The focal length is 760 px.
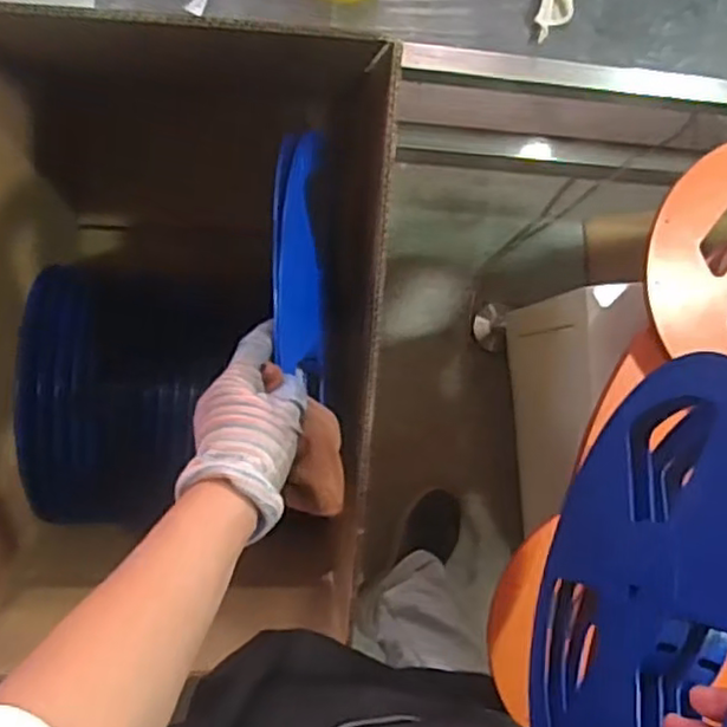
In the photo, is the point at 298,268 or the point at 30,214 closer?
the point at 298,268

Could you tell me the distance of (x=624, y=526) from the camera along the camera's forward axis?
517 millimetres

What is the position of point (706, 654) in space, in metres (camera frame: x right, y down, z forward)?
(0.199, 0.169, 0.424)

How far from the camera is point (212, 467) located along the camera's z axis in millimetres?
462

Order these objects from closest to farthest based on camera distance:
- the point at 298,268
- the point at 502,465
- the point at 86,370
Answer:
1. the point at 298,268
2. the point at 86,370
3. the point at 502,465

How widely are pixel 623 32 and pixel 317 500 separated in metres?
0.62

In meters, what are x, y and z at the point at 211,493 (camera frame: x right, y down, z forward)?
(-0.090, 0.078, 0.449)

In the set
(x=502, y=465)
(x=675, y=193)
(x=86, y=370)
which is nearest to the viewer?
(x=675, y=193)

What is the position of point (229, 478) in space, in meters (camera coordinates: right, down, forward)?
(-0.079, 0.070, 0.452)

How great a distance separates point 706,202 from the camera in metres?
0.74

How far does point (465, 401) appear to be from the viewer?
4.006 ft

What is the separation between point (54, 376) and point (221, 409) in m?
0.39

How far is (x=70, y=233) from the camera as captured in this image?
1.01 metres

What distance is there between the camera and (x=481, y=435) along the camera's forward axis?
3.987 ft

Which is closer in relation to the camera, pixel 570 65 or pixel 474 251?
pixel 570 65

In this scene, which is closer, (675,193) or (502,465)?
(675,193)

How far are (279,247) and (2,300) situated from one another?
15.00 inches

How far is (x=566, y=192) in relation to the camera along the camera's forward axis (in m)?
1.22

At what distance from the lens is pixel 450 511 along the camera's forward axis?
116.9 centimetres

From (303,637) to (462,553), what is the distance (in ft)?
2.22

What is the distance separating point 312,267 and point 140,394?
0.30m

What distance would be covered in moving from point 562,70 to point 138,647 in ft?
2.30

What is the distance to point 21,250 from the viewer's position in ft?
2.73
